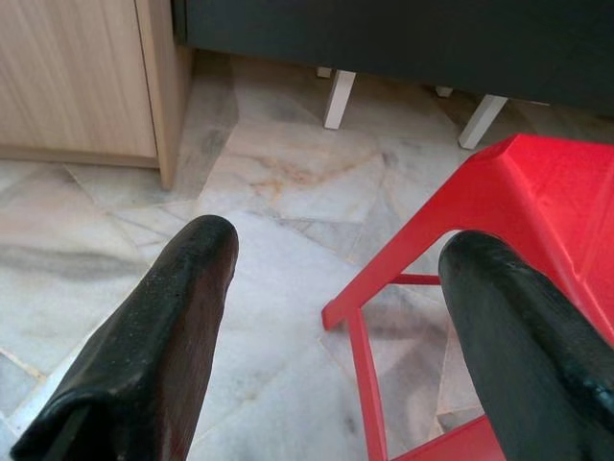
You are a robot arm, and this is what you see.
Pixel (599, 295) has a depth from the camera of 0.245 m.
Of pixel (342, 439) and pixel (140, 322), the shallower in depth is pixel (140, 322).
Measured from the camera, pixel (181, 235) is 0.090 m away.
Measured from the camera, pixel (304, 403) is 0.590 m away.
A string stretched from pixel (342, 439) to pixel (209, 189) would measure 0.518 m.
